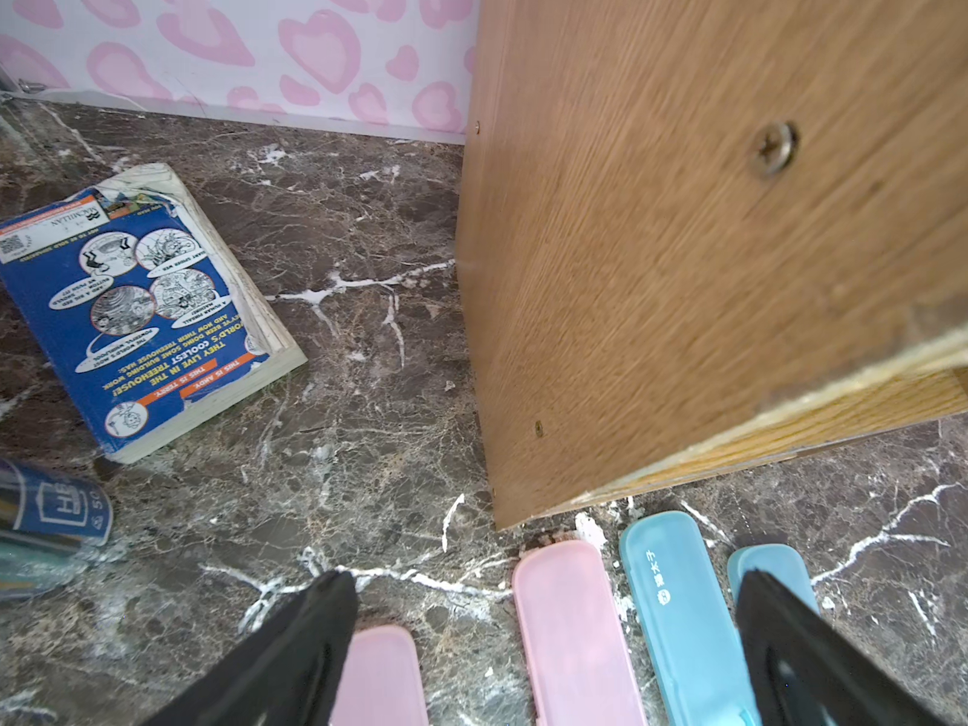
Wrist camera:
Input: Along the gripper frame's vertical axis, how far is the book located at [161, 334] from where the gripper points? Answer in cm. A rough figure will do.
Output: down: 3
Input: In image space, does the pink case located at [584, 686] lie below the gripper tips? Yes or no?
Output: yes
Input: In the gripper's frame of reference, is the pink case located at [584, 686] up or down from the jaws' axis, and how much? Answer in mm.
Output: down: 240
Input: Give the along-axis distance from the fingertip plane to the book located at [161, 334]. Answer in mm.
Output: 211
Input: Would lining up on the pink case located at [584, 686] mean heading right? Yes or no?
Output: yes
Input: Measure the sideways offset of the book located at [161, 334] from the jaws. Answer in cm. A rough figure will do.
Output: left: 28
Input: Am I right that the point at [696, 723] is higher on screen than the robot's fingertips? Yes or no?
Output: no
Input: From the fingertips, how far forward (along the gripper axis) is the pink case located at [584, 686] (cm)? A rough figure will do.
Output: 10
